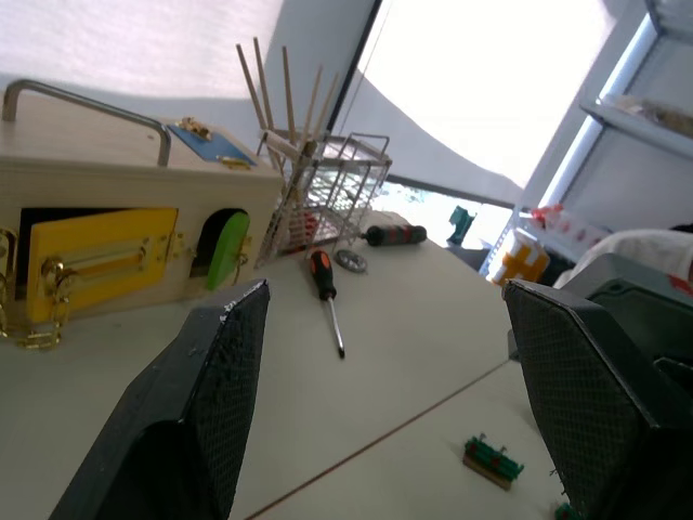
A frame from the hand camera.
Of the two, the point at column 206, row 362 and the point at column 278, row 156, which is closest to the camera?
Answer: The point at column 206, row 362
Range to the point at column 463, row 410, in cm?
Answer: 42.1 centimetres
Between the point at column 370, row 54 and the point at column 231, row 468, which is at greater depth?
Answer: The point at column 370, row 54
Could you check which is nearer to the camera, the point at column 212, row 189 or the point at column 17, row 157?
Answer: The point at column 17, row 157
